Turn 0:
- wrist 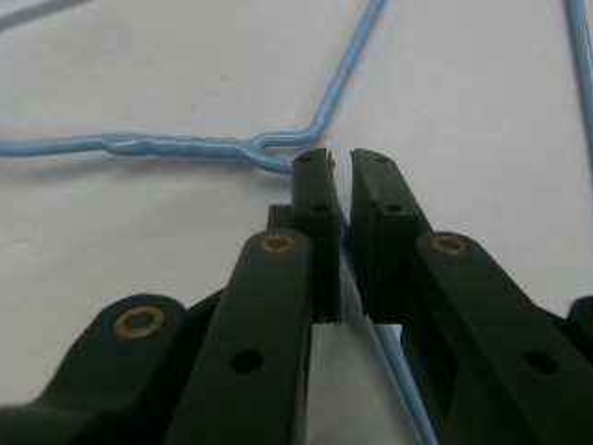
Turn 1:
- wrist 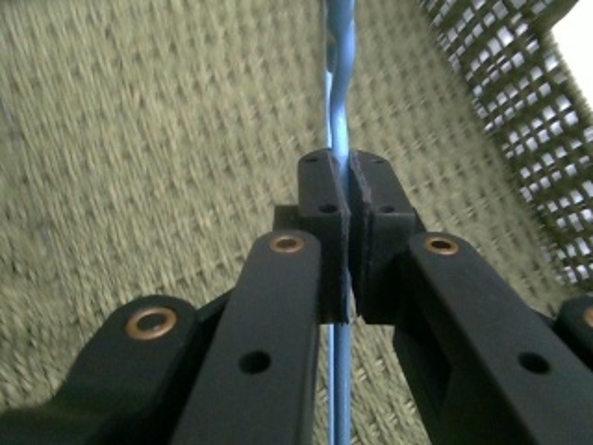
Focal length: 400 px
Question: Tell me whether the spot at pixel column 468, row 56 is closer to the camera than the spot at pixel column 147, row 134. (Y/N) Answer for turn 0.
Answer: N.

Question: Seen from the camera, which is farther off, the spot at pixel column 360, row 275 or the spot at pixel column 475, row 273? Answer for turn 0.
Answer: The spot at pixel column 360, row 275.

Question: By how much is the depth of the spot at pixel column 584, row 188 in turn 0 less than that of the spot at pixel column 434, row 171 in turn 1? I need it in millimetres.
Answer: 102 mm.

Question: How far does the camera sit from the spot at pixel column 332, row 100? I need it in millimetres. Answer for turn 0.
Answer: About 121 mm.

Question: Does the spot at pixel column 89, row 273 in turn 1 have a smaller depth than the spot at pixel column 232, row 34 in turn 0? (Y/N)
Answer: N.

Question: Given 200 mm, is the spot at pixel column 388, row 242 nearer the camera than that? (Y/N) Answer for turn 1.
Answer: Y.

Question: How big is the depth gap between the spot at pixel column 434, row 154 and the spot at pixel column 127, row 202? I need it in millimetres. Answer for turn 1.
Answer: About 37 mm.

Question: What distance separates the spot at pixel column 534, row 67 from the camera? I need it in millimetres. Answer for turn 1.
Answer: About 200 mm.

